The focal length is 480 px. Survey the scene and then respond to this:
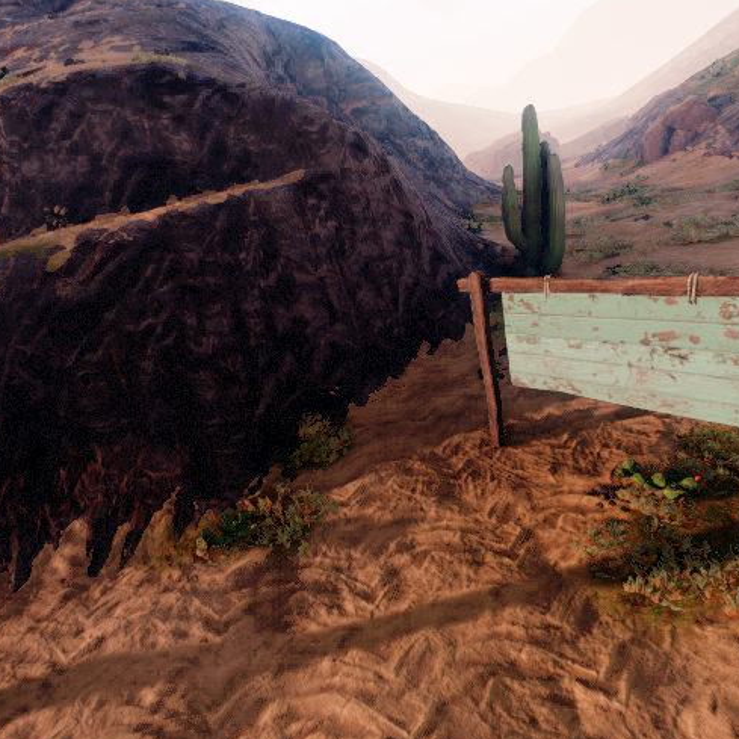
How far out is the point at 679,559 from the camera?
417cm

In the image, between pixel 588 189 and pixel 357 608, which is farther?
pixel 588 189

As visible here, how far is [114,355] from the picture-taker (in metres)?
6.52

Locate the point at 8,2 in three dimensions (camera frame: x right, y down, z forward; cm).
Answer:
(-1675, -1691, 2253)

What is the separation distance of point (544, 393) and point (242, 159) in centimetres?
807

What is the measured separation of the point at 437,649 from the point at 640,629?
1529mm

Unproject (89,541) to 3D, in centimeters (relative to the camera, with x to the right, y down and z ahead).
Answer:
(-327, 202, 537)

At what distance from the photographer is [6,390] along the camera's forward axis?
19.9 ft

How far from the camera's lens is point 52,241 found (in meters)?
7.47

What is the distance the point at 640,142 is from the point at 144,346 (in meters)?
38.8

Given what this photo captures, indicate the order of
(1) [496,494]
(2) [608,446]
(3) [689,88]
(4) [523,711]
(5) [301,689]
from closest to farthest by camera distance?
1. (4) [523,711]
2. (5) [301,689]
3. (1) [496,494]
4. (2) [608,446]
5. (3) [689,88]

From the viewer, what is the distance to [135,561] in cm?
526

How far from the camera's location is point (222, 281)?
25.4ft

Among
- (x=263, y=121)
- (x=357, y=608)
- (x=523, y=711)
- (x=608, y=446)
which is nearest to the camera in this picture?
(x=523, y=711)

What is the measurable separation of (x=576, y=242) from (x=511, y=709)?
16051mm

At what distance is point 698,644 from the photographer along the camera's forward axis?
3482 mm

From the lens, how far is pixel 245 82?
40.4 feet

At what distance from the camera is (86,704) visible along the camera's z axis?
11.9 ft

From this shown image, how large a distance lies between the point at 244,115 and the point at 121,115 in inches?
102

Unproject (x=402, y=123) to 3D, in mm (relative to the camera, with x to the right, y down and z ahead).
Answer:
(1821, -14113, 28929)

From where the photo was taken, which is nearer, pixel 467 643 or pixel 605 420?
pixel 467 643

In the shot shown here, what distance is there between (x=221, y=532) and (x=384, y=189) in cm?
836

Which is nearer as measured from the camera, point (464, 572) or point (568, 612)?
point (568, 612)
